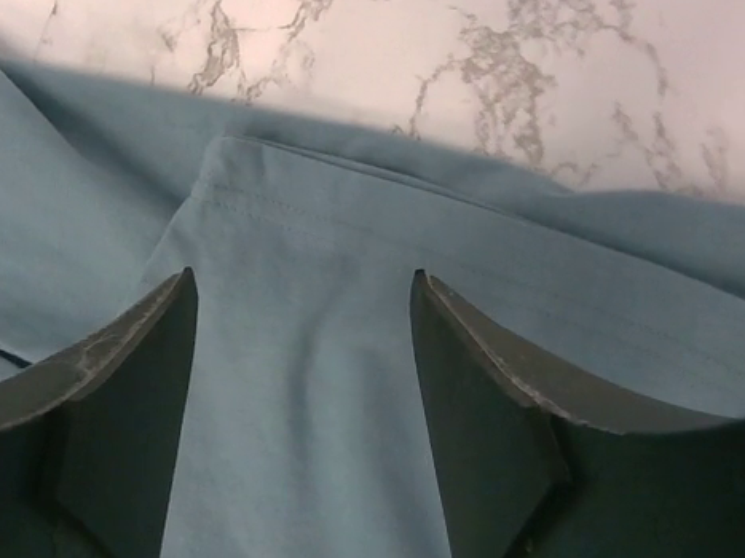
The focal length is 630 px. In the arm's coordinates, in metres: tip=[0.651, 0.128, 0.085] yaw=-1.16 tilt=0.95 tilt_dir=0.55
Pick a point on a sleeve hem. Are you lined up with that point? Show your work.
Sleeve hem: pixel (297, 184)
Spot straight below the gripper: (340, 275)
Gap right in the picture ≈ -0.014 m
Gap up in the picture ≈ 0.031 m
Picture right, in the arm's axes = (cos(yaw), sin(yaw)) = (cos(-1.16), sin(-1.16)) = (0.399, -0.917)
Picture up, in the arm's axes = (-sin(yaw), cos(yaw)) = (0.917, 0.399)
Move = gap right × picture right + gap up × picture up = -0.014 × (0.399, -0.917) + 0.031 × (0.917, 0.399) = (0.023, 0.025) m
Goal = tip + move = (0.651, 0.128) + (0.023, 0.025) = (0.674, 0.153) m
Length of the move = √(0.023² + 0.025²) = 0.034 m
Lined up (within 0.02 m)? 0.034 ≥ 0.02, so no
